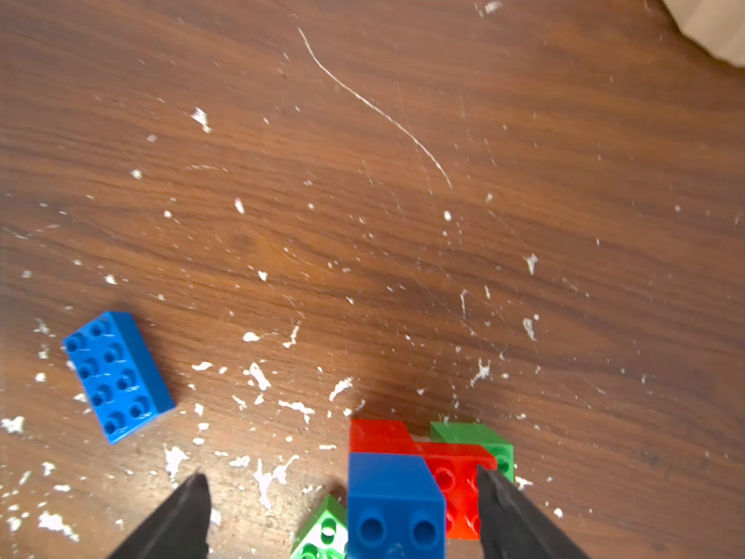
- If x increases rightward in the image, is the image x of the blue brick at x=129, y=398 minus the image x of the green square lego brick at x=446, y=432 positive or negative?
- negative
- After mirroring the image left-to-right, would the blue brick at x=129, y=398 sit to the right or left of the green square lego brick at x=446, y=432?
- right
